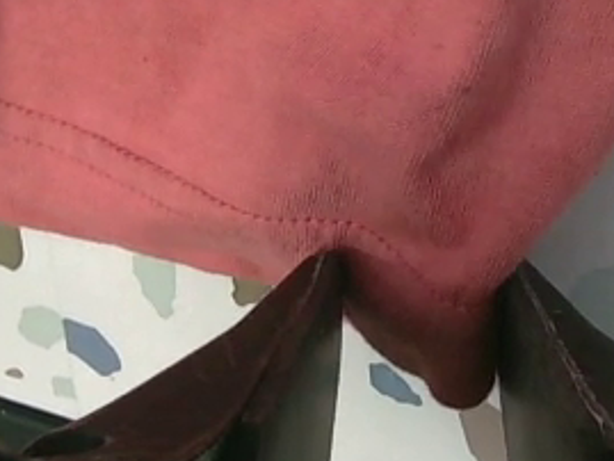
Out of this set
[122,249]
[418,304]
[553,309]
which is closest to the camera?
[553,309]

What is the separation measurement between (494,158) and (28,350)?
5.00 inches

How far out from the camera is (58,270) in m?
0.20

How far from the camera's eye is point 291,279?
0.439 feet

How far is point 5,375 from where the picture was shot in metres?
0.22

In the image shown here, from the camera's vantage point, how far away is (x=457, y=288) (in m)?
0.14

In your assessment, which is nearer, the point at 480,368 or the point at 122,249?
the point at 480,368

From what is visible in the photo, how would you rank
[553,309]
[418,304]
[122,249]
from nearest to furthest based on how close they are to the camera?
1. [553,309]
2. [418,304]
3. [122,249]

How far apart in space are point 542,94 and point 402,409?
7.5 cm

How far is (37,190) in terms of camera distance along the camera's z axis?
0.564 feet

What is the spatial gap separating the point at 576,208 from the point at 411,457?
0.223 ft

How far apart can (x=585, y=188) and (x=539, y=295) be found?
0.02 meters

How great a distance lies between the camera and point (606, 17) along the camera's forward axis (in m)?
0.12

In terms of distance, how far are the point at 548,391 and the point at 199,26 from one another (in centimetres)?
8.4

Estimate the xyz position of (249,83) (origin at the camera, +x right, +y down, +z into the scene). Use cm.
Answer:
(-0.9, -2.3, 14.3)

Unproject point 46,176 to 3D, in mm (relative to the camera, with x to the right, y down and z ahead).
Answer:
(-46, -10, 168)

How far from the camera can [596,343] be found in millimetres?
101

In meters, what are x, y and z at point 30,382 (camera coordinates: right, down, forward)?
(-0.063, 0.035, 0.220)

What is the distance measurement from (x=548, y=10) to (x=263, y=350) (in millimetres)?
59

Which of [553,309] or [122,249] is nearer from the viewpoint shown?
[553,309]

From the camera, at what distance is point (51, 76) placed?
15.9 cm

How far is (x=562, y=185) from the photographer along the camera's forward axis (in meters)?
0.13

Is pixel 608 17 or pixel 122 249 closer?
pixel 608 17
